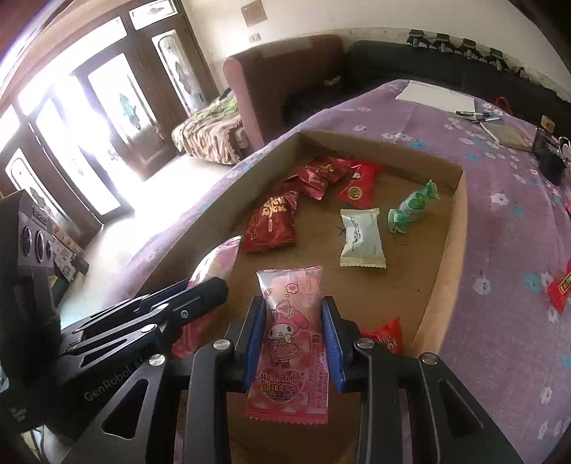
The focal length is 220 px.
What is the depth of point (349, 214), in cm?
18.6
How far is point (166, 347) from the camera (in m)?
0.07
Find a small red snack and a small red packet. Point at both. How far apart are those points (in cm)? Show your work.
Small red snack: at (270, 226), depth ≈ 19.3 cm
Small red packet: at (357, 193), depth ≈ 19.5 cm
Gap in the image plane ≈ 8.6 cm
Depth gap = 19.5 − 19.3 = 0.2 cm
Straight-line distance = √(gap in the image plane² + depth gap²) = √(8.6² + 0.2²) = 8.6 cm
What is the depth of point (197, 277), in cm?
14.5
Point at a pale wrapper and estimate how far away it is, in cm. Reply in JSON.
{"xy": [363, 248], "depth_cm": 16.1}
